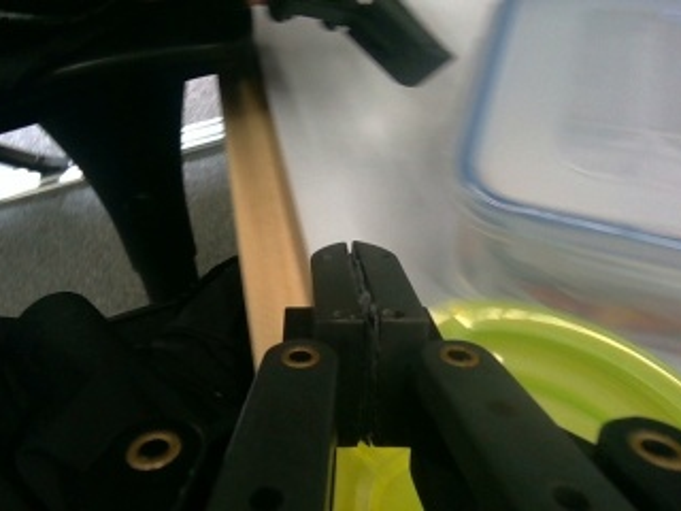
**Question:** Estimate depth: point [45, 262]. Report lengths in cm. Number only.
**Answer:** 105

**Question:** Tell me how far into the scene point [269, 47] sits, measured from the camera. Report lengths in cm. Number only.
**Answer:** 29

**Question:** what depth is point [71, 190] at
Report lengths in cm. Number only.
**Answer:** 116

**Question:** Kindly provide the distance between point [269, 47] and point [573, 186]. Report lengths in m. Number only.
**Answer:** 0.19

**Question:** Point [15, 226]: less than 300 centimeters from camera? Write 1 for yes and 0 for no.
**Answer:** 1

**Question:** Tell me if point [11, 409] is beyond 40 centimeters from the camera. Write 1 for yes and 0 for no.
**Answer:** 0

